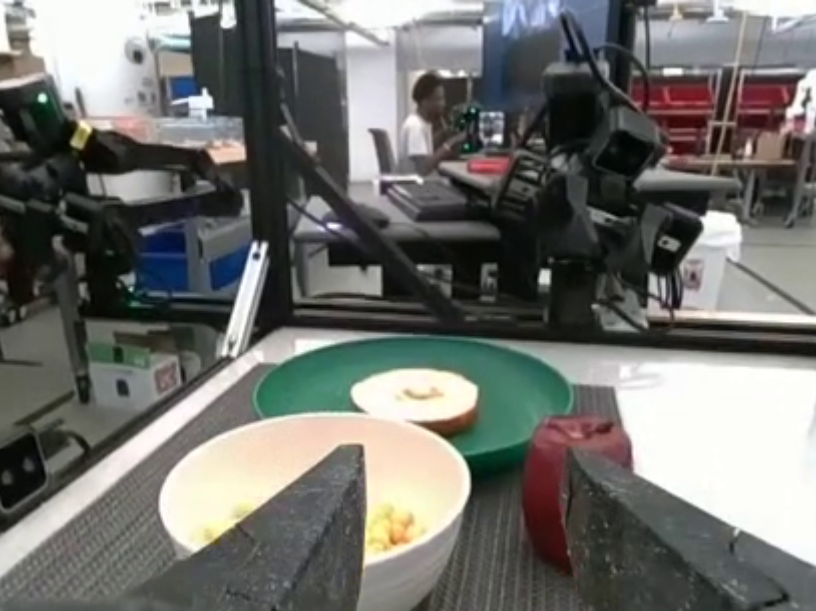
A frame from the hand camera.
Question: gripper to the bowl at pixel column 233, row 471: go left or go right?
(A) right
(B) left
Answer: B

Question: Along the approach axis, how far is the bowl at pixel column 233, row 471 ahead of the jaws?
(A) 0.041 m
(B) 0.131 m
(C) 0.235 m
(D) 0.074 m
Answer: C

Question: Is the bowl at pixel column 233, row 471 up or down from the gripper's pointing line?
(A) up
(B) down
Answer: B

